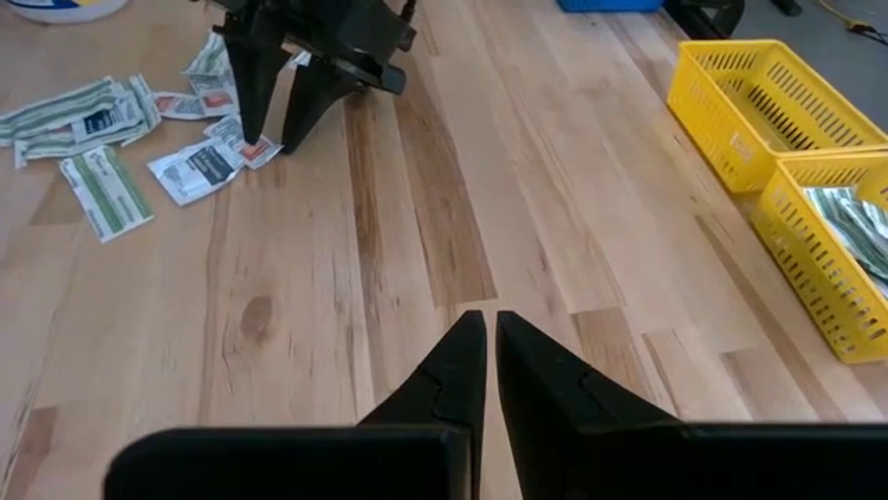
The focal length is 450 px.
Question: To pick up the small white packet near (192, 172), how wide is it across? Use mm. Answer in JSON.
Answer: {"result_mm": 56}

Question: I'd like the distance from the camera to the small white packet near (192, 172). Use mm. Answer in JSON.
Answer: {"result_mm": 330}

